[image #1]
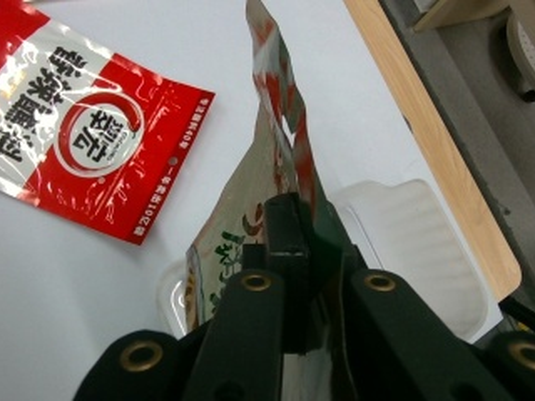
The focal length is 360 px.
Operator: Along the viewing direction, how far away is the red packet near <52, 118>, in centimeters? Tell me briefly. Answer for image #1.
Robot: Approximately 29.2 centimetres.
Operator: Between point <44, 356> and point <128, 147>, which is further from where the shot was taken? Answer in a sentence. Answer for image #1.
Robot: Point <128, 147> is the farther one.
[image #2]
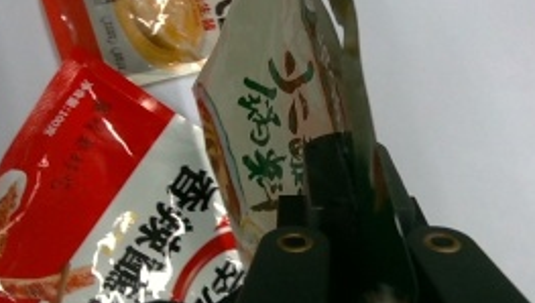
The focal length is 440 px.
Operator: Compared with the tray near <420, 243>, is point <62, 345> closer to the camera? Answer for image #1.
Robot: Yes.
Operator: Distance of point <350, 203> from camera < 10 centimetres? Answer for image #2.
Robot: Yes.
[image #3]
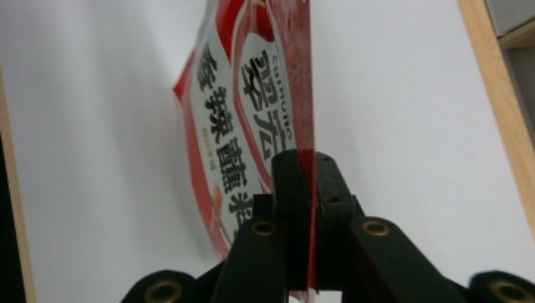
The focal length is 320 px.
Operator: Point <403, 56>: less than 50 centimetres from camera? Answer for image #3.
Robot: Yes.
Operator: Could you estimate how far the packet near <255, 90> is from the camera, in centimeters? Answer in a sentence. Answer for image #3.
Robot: The packet near <255, 90> sits about 12.5 centimetres away.
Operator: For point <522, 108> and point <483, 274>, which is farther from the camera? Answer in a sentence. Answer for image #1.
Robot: Point <522, 108> is the more distant one.
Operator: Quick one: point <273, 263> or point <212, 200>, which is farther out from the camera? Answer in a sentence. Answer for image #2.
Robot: That would be point <212, 200>.
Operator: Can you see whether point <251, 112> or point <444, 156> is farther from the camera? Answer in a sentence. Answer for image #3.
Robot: Point <444, 156> lies farther out.
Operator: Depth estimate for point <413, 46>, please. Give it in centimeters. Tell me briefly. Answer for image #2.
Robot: 33.2 centimetres from the camera.
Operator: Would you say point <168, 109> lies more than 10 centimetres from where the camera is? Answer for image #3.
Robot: Yes.
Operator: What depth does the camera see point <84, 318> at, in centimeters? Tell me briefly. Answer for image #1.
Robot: Maybe 26.3 centimetres.
